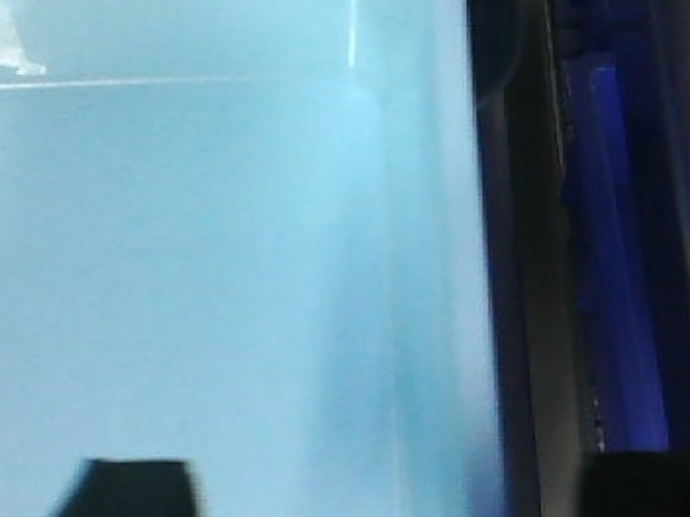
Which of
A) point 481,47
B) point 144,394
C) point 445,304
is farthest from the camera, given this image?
point 481,47

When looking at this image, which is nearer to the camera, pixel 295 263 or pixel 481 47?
pixel 295 263

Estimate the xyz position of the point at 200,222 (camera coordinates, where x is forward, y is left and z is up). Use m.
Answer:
(0.218, 0.032, 0.008)

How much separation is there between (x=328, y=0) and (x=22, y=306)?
9.5 cm

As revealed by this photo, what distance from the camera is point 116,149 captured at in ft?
0.735

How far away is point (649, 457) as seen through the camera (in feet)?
0.338

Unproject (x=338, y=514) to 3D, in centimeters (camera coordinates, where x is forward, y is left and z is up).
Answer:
(21.5, 0.1, -5.7)

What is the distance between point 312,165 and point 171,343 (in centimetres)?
5.3

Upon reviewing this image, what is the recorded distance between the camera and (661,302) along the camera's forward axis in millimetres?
268

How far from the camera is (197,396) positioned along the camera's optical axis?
0.212m

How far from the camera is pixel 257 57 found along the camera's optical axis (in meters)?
0.225

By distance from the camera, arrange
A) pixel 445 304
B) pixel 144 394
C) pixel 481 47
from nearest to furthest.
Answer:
pixel 445 304, pixel 144 394, pixel 481 47

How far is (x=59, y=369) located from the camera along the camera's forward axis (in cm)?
21.1

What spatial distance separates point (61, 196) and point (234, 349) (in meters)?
0.052

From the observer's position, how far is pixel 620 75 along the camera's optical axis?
0.307m

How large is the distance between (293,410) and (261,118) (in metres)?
0.068

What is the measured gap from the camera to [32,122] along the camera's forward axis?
23.0 cm

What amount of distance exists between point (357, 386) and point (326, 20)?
8.4cm

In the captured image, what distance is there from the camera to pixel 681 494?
96 mm

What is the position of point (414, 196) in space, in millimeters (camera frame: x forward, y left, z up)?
(211, -15, 13)

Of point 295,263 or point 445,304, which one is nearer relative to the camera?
point 445,304

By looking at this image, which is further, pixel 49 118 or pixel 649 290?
pixel 649 290

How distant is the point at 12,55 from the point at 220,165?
56 mm
